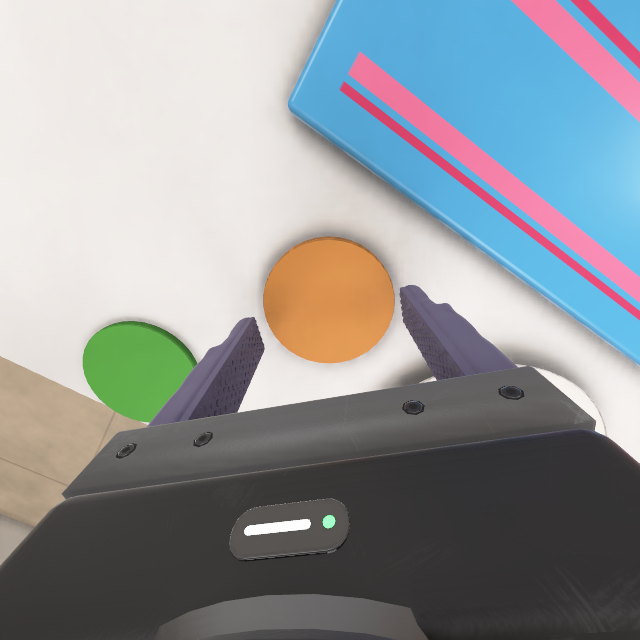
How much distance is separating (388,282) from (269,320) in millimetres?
85

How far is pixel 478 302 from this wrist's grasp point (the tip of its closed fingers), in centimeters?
10.8

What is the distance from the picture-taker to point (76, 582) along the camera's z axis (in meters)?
0.046

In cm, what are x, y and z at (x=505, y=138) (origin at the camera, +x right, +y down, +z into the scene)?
(9.9, -9.7, 15.8)

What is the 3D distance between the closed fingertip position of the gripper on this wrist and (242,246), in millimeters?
77

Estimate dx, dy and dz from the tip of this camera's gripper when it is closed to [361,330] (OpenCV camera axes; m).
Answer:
(0.023, 0.008, 0.020)

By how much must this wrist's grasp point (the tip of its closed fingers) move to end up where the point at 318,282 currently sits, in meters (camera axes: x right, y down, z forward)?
(-0.007, -0.024, 0.008)

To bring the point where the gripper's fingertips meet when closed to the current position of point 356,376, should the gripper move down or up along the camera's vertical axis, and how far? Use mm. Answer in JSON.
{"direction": "down", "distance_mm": 45}

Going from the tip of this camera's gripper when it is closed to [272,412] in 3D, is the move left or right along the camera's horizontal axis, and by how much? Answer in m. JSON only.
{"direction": "left", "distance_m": 0.018}

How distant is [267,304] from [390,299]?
83 mm

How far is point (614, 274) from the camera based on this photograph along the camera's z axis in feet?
0.599

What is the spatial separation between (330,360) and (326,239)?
8.6cm

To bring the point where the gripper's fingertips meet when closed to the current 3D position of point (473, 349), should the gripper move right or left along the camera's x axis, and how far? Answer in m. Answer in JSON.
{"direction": "right", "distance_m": 0.046}

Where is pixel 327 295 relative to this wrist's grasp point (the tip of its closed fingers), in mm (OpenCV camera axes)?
(-1, -16, 11)

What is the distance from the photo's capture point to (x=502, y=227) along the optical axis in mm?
175

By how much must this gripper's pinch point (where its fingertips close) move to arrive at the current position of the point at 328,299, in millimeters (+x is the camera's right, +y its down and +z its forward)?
(0, -14, 12)

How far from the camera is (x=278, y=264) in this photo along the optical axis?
19.0cm

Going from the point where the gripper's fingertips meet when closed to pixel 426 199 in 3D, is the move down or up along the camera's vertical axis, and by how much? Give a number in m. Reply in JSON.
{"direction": "up", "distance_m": 0.069}

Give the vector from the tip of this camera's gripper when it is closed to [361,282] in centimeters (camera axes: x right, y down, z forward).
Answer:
(2.2, -2.4, 0.7)

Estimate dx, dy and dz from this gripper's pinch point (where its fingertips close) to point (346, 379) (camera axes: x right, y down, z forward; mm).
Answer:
(16, 47, 49)
